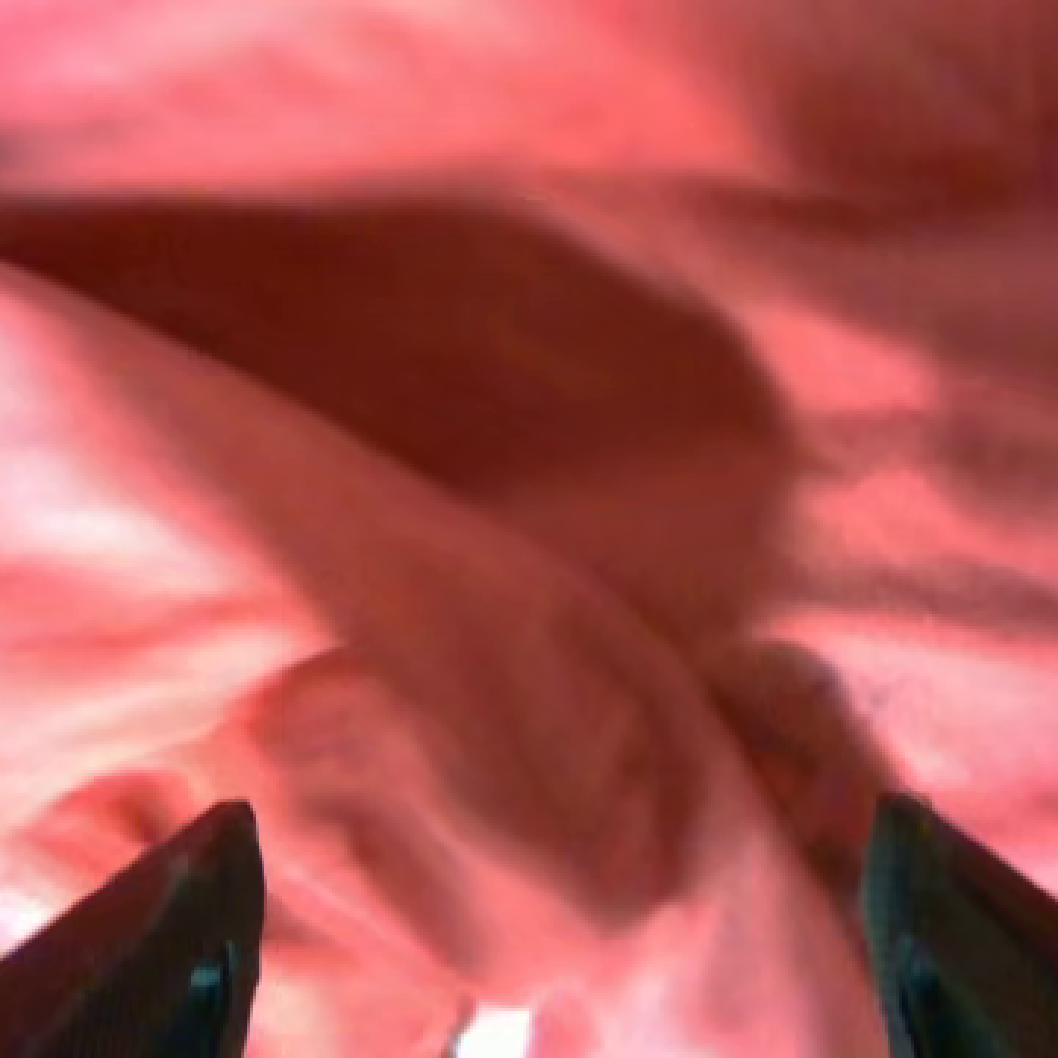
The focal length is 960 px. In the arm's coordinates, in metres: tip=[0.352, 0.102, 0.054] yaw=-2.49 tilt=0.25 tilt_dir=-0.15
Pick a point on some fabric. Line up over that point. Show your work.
Fabric: at (418, 421)
Where the gripper would land: (625, 648)
Offset right in the picture ≈ -0.035 m
Offset up in the picture ≈ 0.035 m
Picture right, in the arm's axes = (cos(yaw), sin(yaw)) = (cos(-2.49), sin(-2.49)) = (-0.795, -0.606)
Picture up, in the arm's axes = (-sin(yaw), cos(yaw)) = (0.606, -0.795)
Move = offset right × picture right + offset up × picture up = -0.035 × (-0.795, -0.606) + 0.035 × (0.606, -0.795) = (0.049, -0.007) m
Target = tip + move = (0.352, 0.102) + (0.049, -0.007) = (0.401, 0.095) m
Length of the move = √(0.049² + (-0.007)²) = 0.049 m
Lined up to begin with (within 0.02 m)? 0.049 ≥ 0.02, so no
